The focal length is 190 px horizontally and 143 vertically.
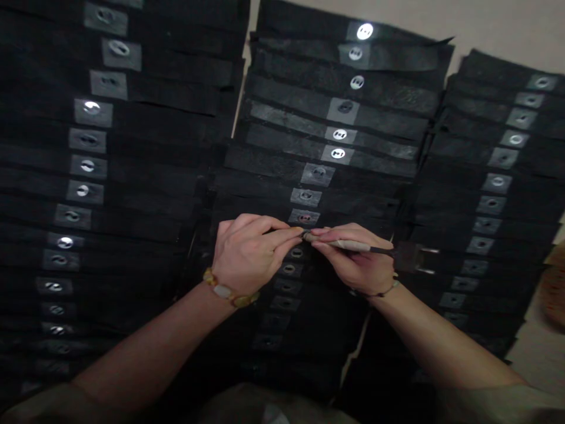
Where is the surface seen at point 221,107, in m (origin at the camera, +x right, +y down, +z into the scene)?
(-0.075, -0.171, 0.224)

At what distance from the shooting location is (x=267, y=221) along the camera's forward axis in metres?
0.22

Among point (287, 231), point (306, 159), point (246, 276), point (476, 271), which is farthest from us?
point (476, 271)

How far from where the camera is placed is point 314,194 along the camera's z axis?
10.10 inches

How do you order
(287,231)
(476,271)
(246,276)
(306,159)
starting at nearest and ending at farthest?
(246,276) → (287,231) → (306,159) → (476,271)

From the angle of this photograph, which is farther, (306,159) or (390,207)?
(390,207)

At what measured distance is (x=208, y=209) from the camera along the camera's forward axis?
0.23 m

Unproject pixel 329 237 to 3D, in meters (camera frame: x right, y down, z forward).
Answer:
(0.053, 0.038, 0.217)

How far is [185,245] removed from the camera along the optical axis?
23.6 centimetres

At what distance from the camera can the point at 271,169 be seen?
24.3 cm

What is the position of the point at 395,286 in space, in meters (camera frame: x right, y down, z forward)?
(0.134, 0.118, 0.233)

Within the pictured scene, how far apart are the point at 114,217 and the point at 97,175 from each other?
0.221 feet

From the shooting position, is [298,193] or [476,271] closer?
[298,193]

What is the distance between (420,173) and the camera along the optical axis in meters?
0.28

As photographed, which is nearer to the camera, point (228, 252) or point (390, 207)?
point (228, 252)

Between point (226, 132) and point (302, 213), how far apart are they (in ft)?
0.55

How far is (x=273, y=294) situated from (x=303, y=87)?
368mm

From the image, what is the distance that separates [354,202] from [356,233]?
0.272ft

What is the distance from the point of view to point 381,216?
28.5 cm

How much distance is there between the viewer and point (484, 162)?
30.2 centimetres

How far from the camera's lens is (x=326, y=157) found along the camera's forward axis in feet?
0.83

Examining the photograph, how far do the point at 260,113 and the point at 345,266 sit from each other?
267mm

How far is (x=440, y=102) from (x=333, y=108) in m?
0.16
